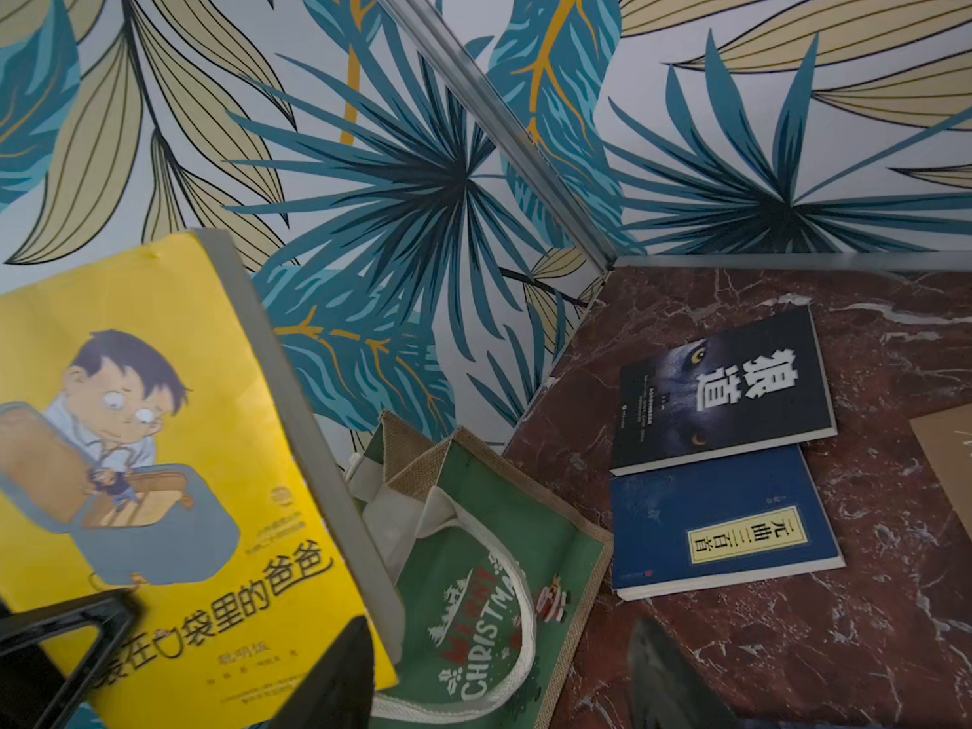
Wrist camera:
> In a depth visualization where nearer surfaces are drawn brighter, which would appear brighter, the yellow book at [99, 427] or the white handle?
the yellow book
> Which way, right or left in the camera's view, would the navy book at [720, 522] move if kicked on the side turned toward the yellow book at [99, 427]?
right
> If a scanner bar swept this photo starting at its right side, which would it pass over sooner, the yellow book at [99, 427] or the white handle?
the white handle
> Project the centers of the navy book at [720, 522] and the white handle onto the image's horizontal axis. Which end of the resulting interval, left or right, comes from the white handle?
left
